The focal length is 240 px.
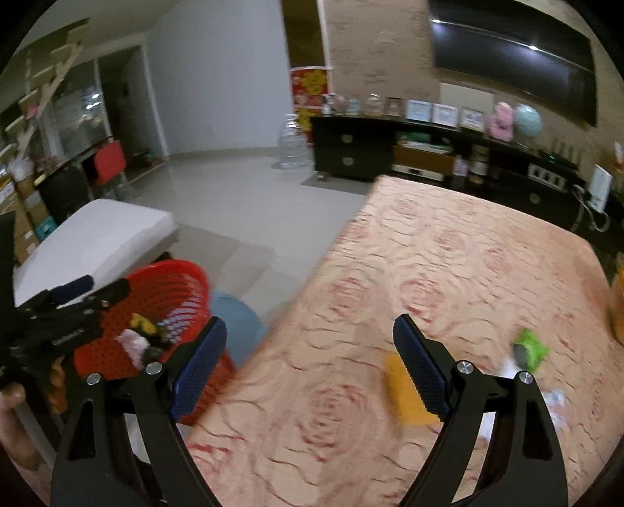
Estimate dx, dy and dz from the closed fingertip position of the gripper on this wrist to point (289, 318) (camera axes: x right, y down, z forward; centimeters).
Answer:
(-2.6, 3.6, 15.1)

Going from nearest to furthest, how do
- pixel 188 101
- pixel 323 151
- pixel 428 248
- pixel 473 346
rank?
1. pixel 473 346
2. pixel 428 248
3. pixel 323 151
4. pixel 188 101

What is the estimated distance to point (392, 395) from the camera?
19.6cm

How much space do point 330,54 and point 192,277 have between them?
181.8 centimetres

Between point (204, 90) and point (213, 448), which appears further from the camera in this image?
point (204, 90)

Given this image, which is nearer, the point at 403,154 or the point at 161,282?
the point at 161,282

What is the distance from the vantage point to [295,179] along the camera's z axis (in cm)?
162.4

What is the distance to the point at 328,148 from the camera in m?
1.339

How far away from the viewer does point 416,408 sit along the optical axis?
170mm

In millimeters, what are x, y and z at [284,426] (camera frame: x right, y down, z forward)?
(-24, 157, 183)

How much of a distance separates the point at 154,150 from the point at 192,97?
4.806 feet

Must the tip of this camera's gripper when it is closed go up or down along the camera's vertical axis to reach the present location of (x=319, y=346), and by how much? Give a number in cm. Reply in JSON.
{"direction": "down", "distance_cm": 6.0}

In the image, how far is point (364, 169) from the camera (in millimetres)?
1330

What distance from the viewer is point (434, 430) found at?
15.9 cm

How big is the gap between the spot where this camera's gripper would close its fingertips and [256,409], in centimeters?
14.1

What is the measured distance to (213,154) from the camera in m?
2.492

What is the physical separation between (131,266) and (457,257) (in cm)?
65.2

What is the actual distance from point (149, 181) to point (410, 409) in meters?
3.142

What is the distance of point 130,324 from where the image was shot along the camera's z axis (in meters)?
0.280

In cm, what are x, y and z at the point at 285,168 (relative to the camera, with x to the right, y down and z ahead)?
(-19.0, -69.8, 180.5)

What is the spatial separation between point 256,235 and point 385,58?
143.8 cm

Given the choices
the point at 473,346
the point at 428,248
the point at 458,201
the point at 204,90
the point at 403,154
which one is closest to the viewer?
the point at 473,346

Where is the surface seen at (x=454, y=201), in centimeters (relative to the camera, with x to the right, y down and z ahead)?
(32.6, -12.7, 46.2)

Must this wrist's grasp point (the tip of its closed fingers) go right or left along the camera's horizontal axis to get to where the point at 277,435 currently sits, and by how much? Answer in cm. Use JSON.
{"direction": "left", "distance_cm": 3.0}

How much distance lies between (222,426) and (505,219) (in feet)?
2.012

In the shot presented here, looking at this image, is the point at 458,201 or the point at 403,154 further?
the point at 403,154

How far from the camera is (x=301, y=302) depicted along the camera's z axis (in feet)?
0.981
